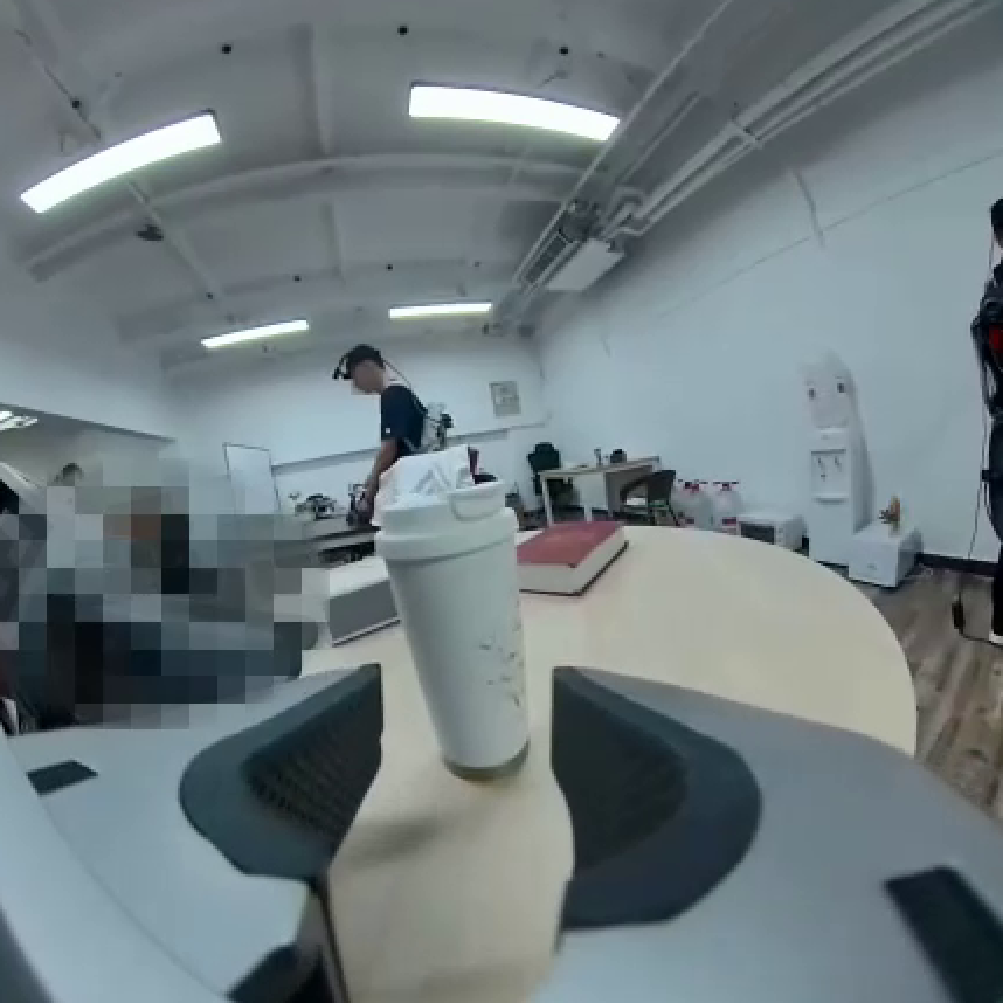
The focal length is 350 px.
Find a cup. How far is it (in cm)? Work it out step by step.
Location: (457, 623)
Edge pixels: (398, 618), (519, 609)
Size in pixels = √((519 - 398)² + (618 - 609)²) = 121 px
Physical size ≈ 7.3 cm
Distance from the camera = focal length × physical size / size in pixels = 350 × 7.3 / 121 = 21.1 cm
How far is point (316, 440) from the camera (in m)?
4.882
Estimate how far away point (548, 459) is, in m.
5.315
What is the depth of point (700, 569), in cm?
49.2
